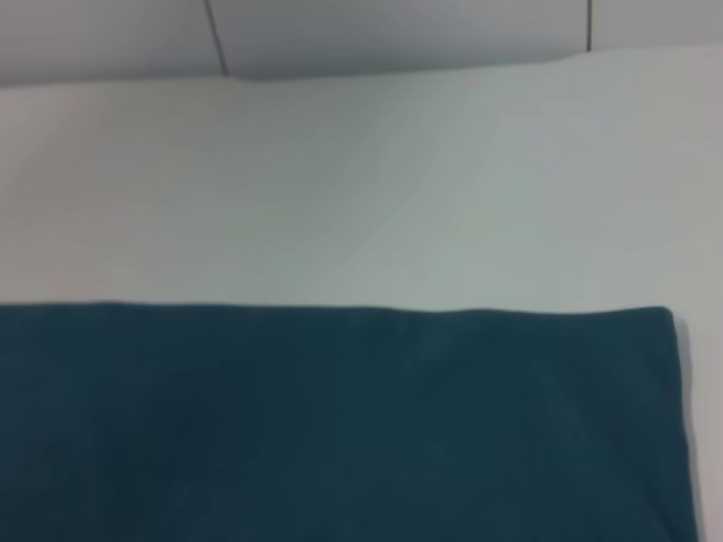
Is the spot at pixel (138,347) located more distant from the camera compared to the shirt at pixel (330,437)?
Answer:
yes
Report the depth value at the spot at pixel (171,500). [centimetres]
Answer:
Close to 37.1cm.
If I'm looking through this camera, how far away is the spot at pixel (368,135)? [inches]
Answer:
That's 27.6in.
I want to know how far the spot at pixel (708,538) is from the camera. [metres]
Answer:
Estimated at 0.313m.
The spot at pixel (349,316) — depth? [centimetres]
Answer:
The camera is 47.2cm from the spot at pixel (349,316).
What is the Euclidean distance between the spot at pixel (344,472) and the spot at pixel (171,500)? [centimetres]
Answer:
About 8.2cm apart.
